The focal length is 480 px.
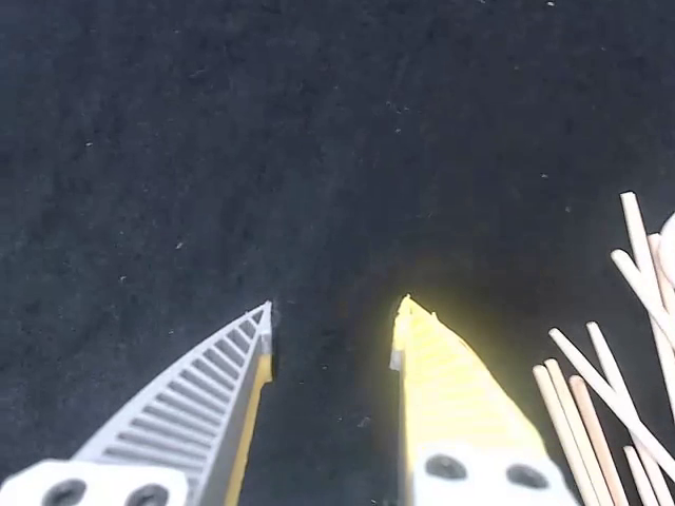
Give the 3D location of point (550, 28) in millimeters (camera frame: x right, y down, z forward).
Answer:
(96, -93, 206)

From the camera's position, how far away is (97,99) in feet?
0.648

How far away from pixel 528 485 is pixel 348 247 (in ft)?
0.440

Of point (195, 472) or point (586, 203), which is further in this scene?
point (586, 203)

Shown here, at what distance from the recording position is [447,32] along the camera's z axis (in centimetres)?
20.4

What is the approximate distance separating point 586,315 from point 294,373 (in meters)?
0.126

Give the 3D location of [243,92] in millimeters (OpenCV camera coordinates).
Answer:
(-34, -64, 200)

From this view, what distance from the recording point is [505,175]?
20.5 cm

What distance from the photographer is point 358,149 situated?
0.202m

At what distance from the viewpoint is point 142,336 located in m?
0.198

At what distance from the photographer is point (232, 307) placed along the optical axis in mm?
199

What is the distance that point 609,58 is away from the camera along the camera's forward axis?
20.6 cm

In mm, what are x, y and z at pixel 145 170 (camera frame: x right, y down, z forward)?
(-74, -31, 198)

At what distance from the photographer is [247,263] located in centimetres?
20.0

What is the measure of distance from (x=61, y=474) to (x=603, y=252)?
21.0 cm

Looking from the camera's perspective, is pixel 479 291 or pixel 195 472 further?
pixel 479 291

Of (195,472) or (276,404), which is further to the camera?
(276,404)

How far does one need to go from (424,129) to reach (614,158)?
0.272 feet

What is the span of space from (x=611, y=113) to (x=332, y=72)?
0.396 feet

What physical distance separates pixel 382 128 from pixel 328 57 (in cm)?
3.7

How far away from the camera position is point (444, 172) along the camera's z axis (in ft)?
0.667
